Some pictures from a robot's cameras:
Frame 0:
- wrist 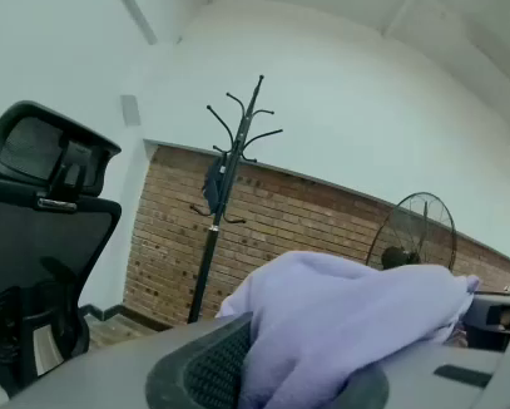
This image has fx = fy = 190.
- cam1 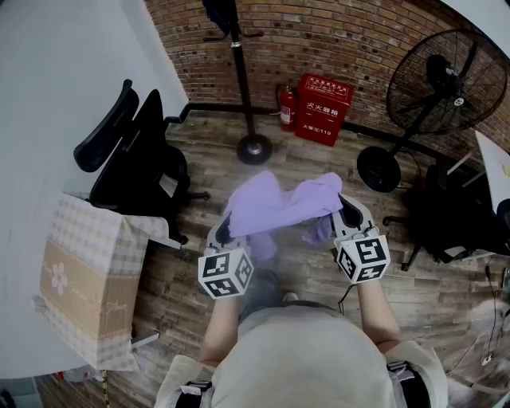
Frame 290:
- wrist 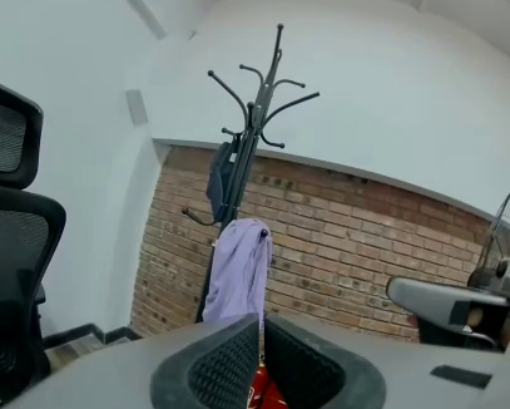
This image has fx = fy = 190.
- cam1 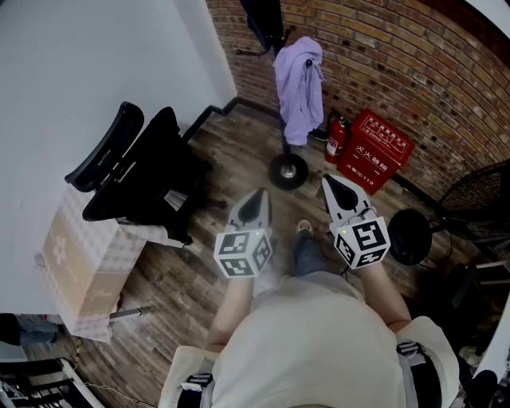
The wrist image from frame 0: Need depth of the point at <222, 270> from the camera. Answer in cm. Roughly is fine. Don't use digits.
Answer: One hundred twenty-five centimetres
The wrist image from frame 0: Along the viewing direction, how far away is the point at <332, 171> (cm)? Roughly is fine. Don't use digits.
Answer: One hundred sixteen centimetres
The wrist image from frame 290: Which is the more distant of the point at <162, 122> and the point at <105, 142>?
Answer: The point at <162, 122>
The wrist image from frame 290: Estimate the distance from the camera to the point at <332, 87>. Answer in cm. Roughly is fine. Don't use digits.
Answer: Eighty-seven centimetres
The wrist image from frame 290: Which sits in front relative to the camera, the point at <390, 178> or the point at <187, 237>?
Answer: The point at <390, 178>
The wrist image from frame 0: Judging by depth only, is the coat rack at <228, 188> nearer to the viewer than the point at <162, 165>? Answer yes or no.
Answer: Yes
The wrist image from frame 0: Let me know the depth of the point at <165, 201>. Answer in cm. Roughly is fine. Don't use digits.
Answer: One hundred thirty-two centimetres
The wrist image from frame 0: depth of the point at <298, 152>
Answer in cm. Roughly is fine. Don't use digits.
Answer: One hundred seventeen centimetres
